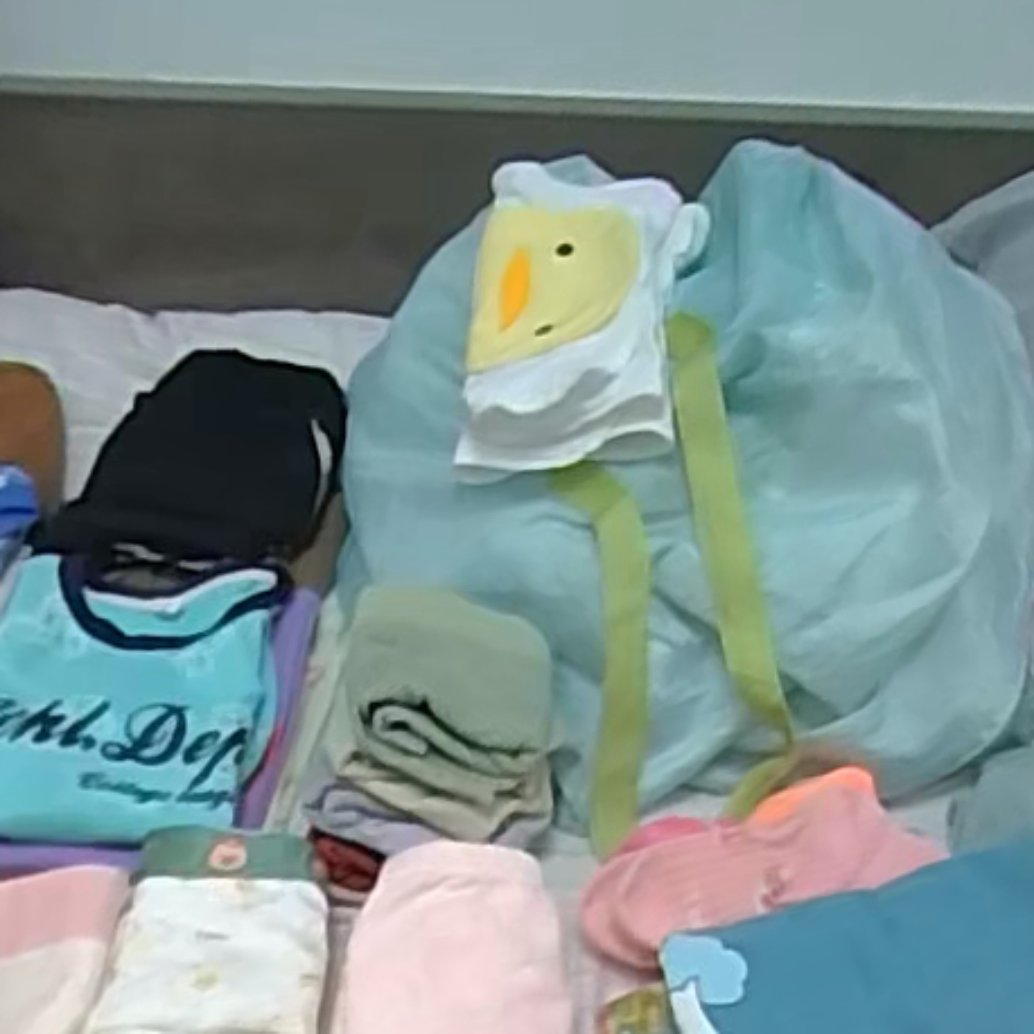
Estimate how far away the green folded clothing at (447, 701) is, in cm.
62.4
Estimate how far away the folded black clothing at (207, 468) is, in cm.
87.2
